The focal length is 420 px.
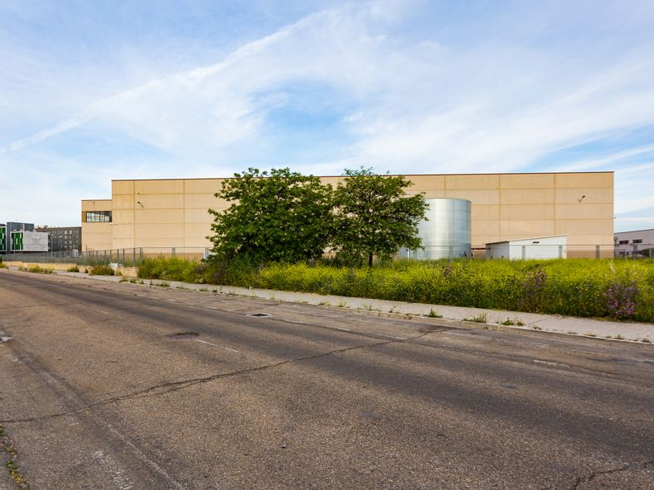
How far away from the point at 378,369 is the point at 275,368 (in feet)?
5.39

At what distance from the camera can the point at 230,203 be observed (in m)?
49.1

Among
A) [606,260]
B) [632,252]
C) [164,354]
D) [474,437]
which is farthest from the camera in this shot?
[632,252]

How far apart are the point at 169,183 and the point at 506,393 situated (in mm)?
50357

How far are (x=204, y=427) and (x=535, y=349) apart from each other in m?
6.50

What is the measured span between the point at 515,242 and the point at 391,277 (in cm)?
2305

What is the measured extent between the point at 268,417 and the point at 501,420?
2576 mm

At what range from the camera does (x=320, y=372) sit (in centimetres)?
656

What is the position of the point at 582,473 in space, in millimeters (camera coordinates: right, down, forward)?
(2119, 1901, 3423)

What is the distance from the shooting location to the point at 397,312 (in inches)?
503

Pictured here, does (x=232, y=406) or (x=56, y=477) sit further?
(x=232, y=406)

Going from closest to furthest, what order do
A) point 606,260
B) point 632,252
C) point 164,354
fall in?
point 164,354, point 606,260, point 632,252

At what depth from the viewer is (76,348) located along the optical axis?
8.38 metres

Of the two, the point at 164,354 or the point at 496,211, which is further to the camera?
the point at 496,211

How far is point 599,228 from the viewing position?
144 feet

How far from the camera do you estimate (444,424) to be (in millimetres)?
4490

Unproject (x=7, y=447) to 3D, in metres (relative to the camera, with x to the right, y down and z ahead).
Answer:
(-3.00, 1.91, 4.09)

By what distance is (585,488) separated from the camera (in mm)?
3198

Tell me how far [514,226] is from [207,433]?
151ft

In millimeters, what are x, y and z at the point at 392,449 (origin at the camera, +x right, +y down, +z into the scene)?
(609, 1906, 3917)

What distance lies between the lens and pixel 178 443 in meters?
4.12

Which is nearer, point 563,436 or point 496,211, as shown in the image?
point 563,436

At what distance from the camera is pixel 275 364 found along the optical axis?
7.08 m
